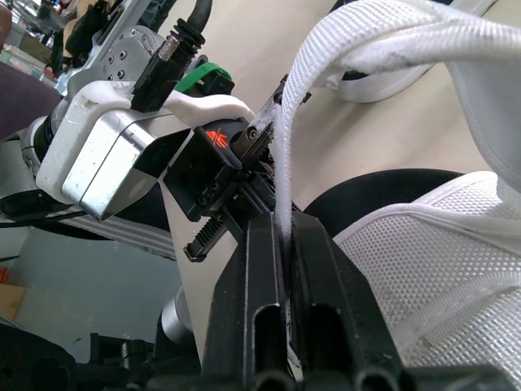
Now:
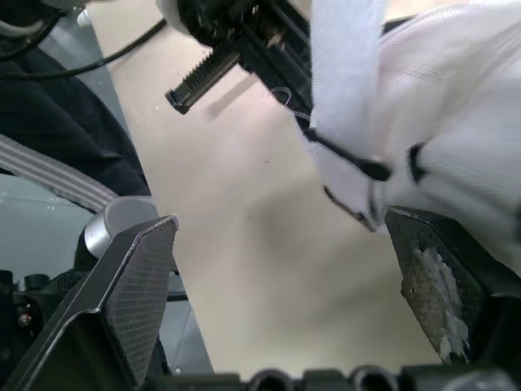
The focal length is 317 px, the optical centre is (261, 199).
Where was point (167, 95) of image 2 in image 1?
[185, 250]
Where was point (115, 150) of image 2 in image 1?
hidden
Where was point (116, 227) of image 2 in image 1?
[185, 310]
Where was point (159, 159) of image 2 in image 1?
[197, 281]
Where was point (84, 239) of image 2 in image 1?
[161, 323]
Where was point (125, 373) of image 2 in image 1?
on the gripper
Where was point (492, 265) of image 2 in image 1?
on the gripper
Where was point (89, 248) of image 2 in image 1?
[166, 328]
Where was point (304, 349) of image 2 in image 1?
out of view
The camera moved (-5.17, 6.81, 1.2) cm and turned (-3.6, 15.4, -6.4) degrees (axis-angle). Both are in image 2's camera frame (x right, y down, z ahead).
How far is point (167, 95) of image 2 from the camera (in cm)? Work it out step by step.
Match in image 1: (185, 250)
Lens distortion: small
With the camera's turn undone = (185, 250) rotated by (3.6, -15.4, 6.4) degrees = (82, 219)
Parallax in y = 219 - 95 = 124 px
Pixels from centre = 219 - 199 = 20 px
Depth = (focal length * move down - pixels from centre * move ahead) / parallax = (317 * 6.81 - 20 * 1.2) / 124 = (2158.77 - 24) / 124 = 2134.77 / 124 = 17.2 cm
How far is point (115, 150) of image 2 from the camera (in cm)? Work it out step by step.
Match in image 1: hidden, so can't triangulate
Estimated depth ~ 83.3 cm
